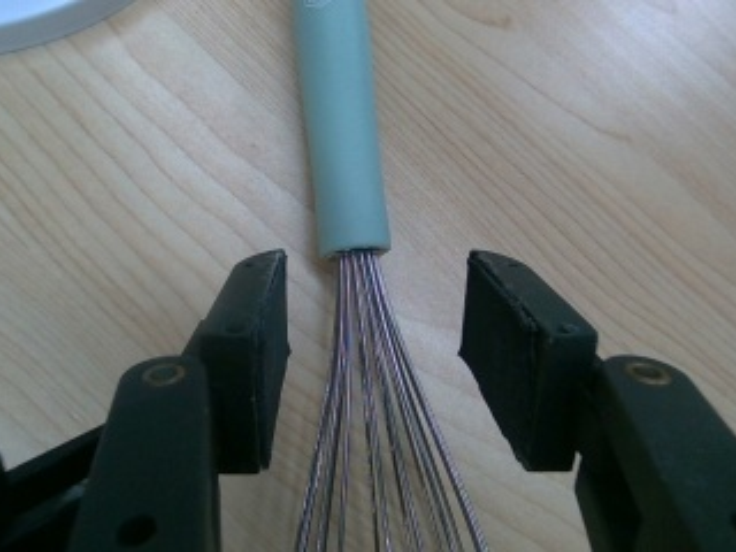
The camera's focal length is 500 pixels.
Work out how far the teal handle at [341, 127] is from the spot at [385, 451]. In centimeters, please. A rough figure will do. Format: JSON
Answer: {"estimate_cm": 11}
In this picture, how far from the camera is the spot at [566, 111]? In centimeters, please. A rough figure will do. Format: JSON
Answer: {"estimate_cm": 20}
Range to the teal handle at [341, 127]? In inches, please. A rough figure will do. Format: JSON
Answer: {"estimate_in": 6}
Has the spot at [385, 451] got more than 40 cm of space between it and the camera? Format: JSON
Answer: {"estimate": false}
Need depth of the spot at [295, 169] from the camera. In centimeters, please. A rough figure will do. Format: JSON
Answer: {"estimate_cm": 17}
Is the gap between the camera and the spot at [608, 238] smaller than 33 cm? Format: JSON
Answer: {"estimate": true}
